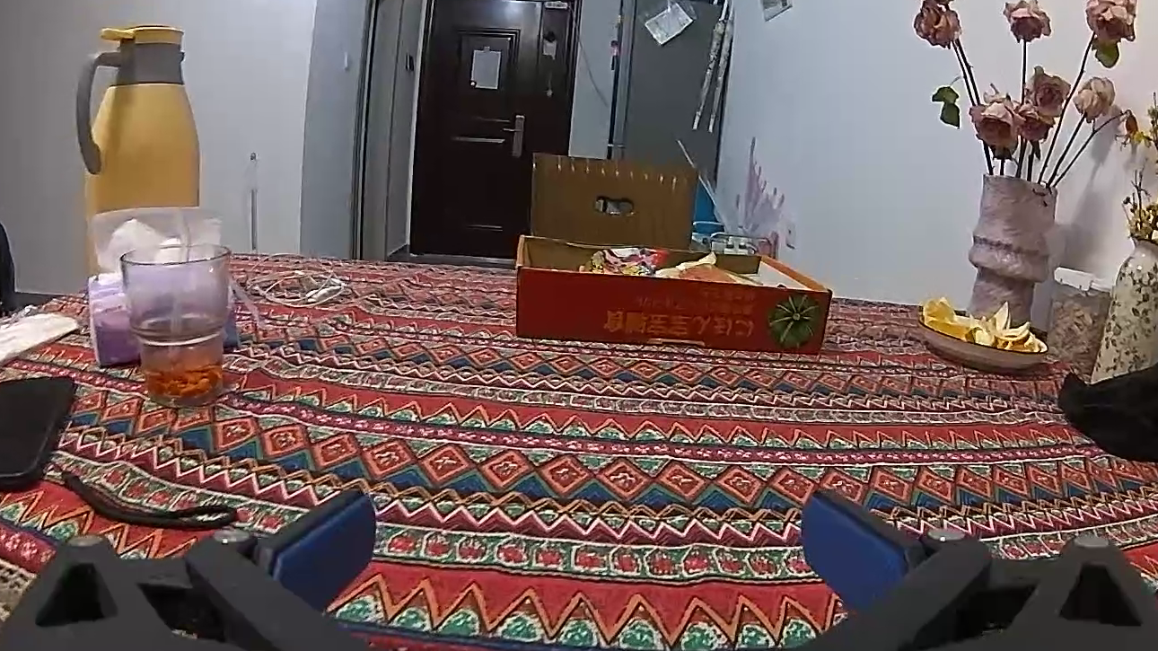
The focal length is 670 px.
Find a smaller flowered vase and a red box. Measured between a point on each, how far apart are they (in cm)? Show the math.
Smaller flowered vase: at (1126, 347), depth ≈ 60.3 cm
Red box: at (562, 303), depth ≈ 65.2 cm
Gap across the image ≈ 65.6 cm
Depth gap = 65.2 − 60.3 = 4.9 cm
Total distance = √(gap across the image² + depth gap²) = √(65.6² + 4.9²) = 65.8 cm
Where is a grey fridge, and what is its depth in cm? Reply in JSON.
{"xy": [657, 79], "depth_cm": 323.0}
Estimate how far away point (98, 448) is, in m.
0.335
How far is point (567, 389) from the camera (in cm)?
53.3
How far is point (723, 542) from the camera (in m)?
0.331
